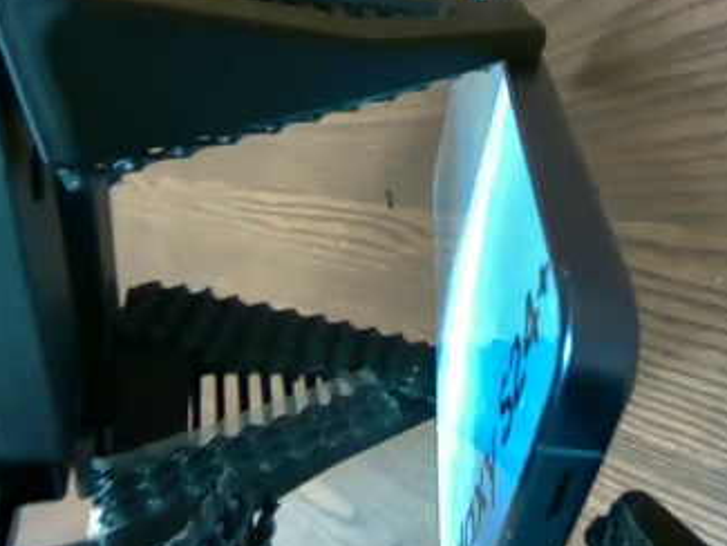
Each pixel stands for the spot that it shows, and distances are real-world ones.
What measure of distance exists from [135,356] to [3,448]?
6.0 centimetres

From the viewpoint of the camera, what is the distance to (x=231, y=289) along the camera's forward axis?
0.511 metres

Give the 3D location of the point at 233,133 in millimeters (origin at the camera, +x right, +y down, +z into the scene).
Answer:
(-17, -18, 97)

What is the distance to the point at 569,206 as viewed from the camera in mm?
78

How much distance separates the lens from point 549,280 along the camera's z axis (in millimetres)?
71

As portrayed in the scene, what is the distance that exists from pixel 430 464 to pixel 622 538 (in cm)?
25.0

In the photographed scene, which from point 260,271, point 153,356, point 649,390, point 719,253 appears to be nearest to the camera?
point 153,356

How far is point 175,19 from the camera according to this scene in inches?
3.38

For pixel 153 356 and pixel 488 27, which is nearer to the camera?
pixel 488 27

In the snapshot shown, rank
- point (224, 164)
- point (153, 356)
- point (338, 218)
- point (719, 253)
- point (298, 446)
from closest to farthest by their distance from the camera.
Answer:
point (298, 446) → point (153, 356) → point (719, 253) → point (338, 218) → point (224, 164)

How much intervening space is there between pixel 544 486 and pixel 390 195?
0.288 m

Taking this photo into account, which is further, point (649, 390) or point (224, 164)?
point (224, 164)

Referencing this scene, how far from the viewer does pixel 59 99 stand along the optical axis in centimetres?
8.4

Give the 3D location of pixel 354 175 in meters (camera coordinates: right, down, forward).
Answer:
(-0.004, -0.051, 0.381)

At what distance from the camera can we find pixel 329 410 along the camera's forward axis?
15.3 centimetres

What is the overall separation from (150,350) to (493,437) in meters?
0.100

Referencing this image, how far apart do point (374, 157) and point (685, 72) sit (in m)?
0.174

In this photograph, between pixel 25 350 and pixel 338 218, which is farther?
pixel 338 218

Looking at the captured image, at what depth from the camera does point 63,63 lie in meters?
0.082

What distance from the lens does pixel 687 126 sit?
21.9 centimetres

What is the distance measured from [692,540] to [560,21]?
0.226m

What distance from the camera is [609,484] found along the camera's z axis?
0.816 ft

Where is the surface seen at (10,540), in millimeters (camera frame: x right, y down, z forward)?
(-58, 44, 129)
